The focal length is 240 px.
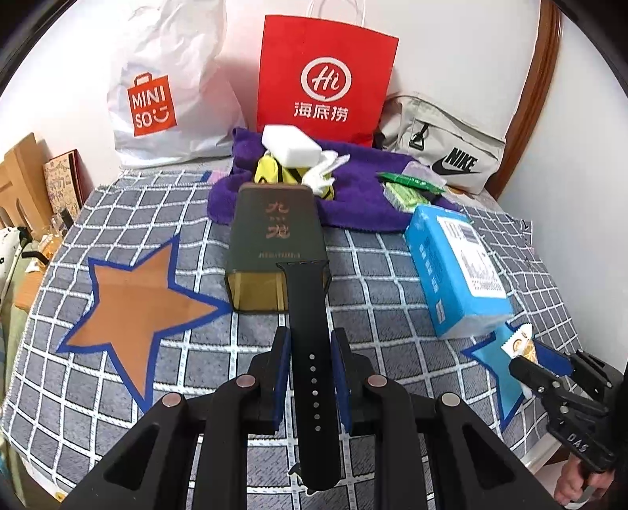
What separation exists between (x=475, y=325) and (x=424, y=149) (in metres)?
0.375

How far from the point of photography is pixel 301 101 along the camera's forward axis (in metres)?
0.368

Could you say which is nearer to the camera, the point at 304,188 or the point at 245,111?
the point at 304,188

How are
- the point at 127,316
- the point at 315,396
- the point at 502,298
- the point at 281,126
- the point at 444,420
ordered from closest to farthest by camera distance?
the point at 444,420 → the point at 315,396 → the point at 127,316 → the point at 502,298 → the point at 281,126

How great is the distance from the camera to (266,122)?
0.397 m

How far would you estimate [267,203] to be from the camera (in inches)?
8.66

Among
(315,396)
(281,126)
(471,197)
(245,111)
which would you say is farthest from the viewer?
(471,197)

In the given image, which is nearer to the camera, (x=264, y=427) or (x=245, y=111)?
(x=264, y=427)

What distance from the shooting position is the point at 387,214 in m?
0.293

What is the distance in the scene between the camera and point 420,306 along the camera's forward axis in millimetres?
245

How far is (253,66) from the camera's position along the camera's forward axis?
1.263ft

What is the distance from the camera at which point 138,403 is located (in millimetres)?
129

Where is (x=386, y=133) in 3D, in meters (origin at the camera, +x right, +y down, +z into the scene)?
(0.149, -0.251, 0.441)

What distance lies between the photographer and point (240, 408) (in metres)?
0.061

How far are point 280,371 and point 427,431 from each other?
0.192ft

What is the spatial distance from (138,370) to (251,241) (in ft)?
0.490

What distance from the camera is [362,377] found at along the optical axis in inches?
3.09

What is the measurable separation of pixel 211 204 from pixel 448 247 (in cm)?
27.1

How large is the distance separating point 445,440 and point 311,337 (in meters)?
0.085

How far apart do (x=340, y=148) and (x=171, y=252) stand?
1.121 ft

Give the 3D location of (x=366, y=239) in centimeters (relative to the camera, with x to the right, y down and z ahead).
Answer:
(6.6, -2.0, 30.1)

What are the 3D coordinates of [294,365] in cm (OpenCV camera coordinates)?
(-0.9, 5.5, 11.1)

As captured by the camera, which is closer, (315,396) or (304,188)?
(315,396)
